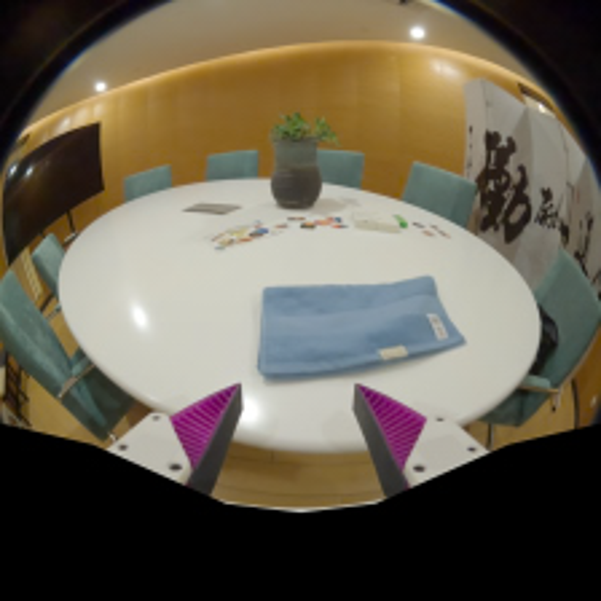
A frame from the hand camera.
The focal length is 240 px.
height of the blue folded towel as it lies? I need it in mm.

Its top is 32 millimetres up.

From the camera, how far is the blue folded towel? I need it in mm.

Approximately 336 millimetres.

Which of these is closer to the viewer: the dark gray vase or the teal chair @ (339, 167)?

The dark gray vase is closer.

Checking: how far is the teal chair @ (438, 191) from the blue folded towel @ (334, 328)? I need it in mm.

1361 millimetres

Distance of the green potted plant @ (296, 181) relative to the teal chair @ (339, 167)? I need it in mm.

That's roughly 992 millimetres.

